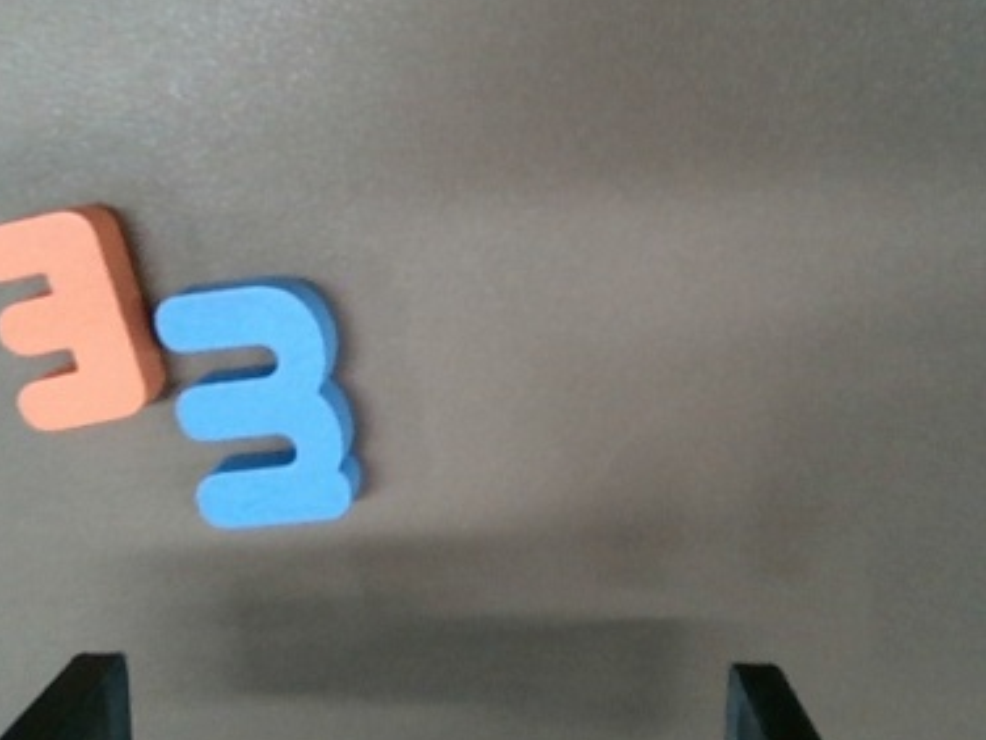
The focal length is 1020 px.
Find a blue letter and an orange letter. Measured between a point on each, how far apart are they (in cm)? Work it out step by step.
Blue letter: at (263, 410), depth: about 15.0 cm
Orange letter: at (69, 316), depth: about 14.9 cm
Offset in the image plane: about 3.2 cm
Depth offset = 15.0 - 14.9 = 0.1 cm
Straight-line distance = sqrt(offset in the image plane^2 + depth offset^2) = sqrt(3.2^2 + 0.1^2) = 3.2 cm
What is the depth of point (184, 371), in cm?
15.7
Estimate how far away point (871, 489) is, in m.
0.151
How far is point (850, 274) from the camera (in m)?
0.143
